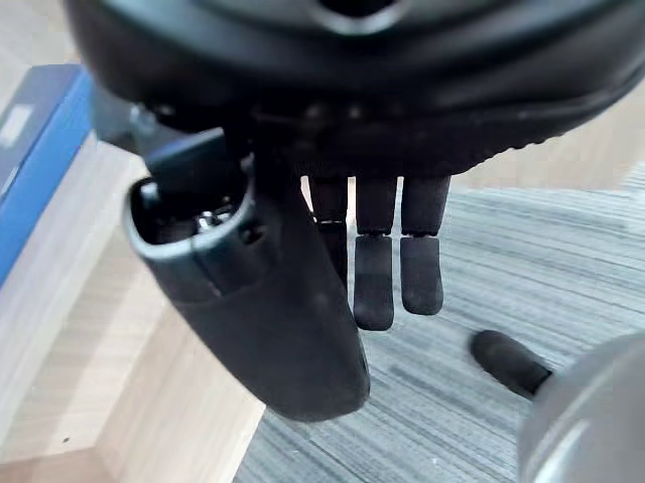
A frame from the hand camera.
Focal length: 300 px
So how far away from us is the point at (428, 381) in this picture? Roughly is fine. 556 millimetres.
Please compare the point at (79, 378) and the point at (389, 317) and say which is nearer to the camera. The point at (389, 317).
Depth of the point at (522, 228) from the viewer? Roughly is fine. 569 millimetres.
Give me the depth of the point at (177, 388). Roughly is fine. 695 millimetres.
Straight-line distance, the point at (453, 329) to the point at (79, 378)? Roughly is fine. 800 millimetres.
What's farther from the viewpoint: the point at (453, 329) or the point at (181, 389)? The point at (181, 389).
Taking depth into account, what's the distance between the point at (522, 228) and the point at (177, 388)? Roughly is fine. 798 millimetres.
